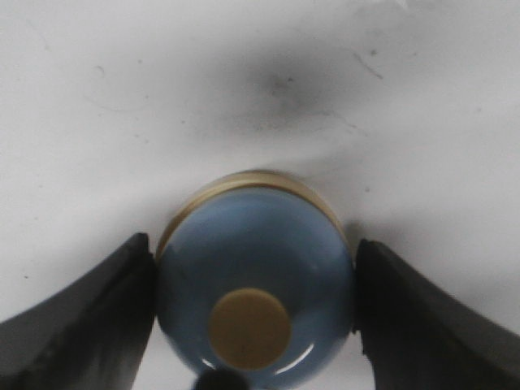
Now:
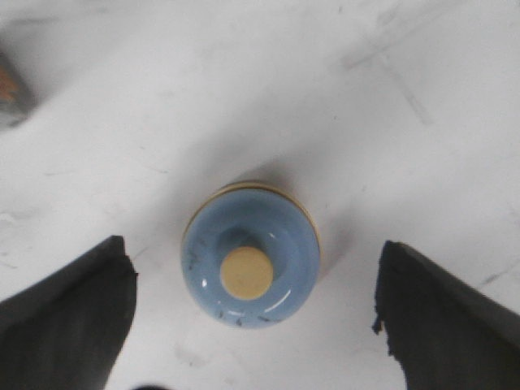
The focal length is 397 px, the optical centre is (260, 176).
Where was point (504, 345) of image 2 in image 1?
on the gripper
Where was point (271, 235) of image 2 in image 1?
moved
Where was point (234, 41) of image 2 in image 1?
out of view
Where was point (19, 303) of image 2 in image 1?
on the gripper
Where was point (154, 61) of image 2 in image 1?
out of view
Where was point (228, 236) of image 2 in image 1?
moved
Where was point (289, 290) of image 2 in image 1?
moved
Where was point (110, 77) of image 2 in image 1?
out of view
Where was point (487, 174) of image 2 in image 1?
out of view
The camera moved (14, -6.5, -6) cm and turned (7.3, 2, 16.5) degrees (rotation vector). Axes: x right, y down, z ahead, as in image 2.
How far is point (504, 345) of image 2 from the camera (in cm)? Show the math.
Match in image 1: it moves with the camera, so can't triangulate
Estimated depth ≈ 6.5 cm
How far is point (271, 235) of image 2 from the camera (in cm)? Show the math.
Match in image 1: it moved, so can't triangulate
Estimated depth ≈ 15.3 cm
